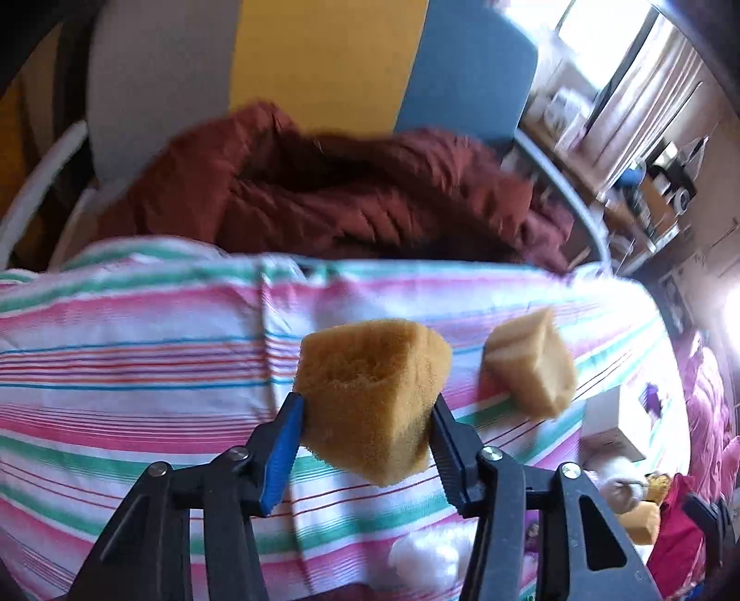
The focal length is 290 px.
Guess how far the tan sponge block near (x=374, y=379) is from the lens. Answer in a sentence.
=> The tan sponge block near (x=374, y=379) sits about 100 millimetres away.
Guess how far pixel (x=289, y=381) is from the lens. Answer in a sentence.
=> Pixel (x=289, y=381) sits about 169 millimetres away.
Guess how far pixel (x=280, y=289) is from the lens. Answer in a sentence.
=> Pixel (x=280, y=289) sits about 193 millimetres away.
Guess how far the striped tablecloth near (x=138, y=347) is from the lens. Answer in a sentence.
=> The striped tablecloth near (x=138, y=347) sits about 146 millimetres away.
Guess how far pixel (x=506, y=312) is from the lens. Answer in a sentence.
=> Pixel (x=506, y=312) sits about 244 millimetres away.
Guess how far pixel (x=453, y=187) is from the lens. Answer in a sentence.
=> Pixel (x=453, y=187) sits about 293 millimetres away.
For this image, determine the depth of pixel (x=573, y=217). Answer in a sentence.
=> The camera is 514 millimetres from pixel (x=573, y=217).
